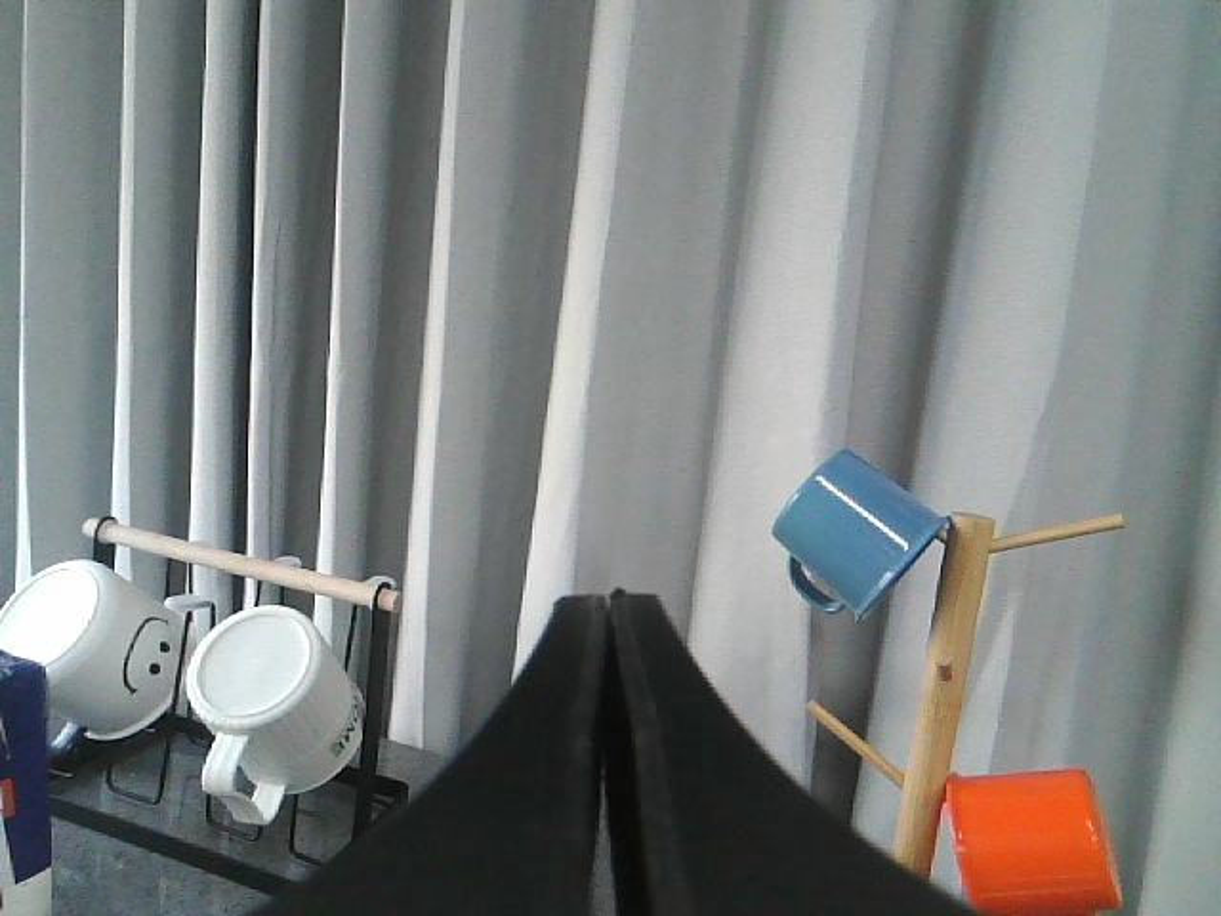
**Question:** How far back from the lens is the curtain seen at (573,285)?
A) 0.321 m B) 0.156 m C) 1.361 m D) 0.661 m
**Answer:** D

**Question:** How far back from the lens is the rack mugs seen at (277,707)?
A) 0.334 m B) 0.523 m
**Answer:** B

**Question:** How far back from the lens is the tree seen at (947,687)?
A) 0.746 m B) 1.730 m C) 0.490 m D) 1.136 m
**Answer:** C

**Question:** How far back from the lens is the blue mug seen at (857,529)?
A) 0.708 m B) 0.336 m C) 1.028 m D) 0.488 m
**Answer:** D

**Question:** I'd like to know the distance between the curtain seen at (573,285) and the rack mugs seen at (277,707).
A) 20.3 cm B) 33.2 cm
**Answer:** B

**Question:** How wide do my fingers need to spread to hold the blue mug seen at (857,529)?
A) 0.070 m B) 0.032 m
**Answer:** A

